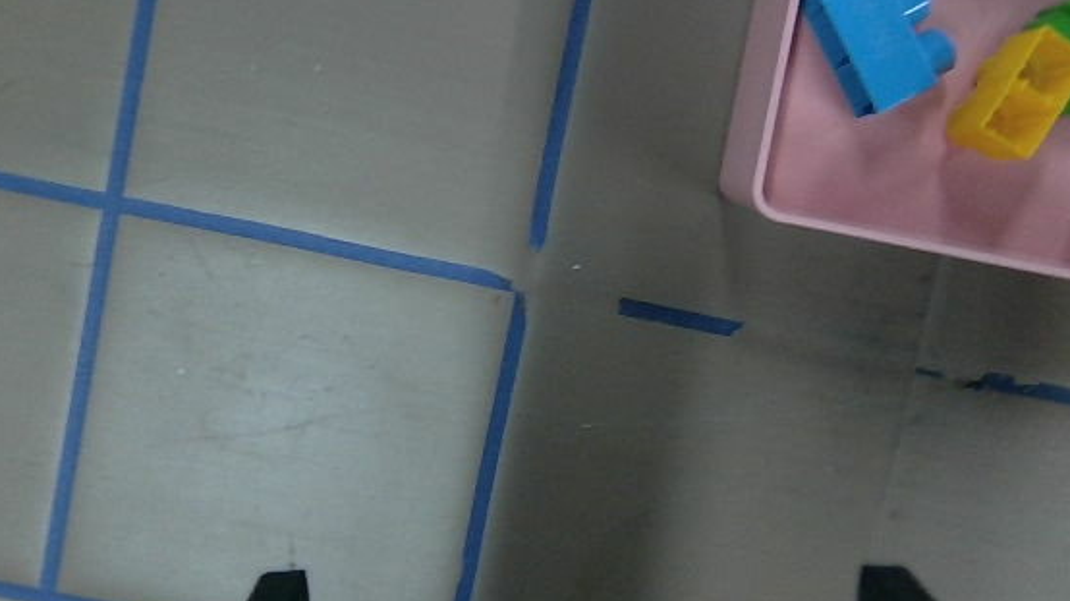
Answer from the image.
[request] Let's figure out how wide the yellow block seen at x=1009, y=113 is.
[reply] About 4.8 cm.
